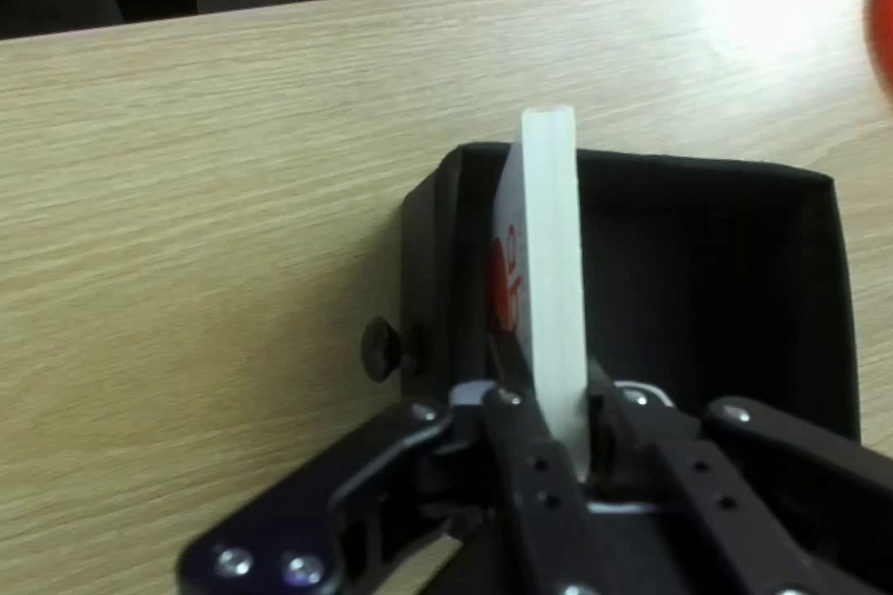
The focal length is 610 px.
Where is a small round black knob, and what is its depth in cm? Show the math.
Location: (381, 349)
Edge pixels: (382, 317), (382, 382)
Apparent size = 382 − 317 = 65 px
Actual size ≈ 2.3 cm
Distance = focal length × actual size ÷ apparent size = 610 × 2.3 ÷ 65 = 21.6 cm
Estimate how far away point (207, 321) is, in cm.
23.8
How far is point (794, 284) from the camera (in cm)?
25.6
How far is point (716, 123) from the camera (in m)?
0.31
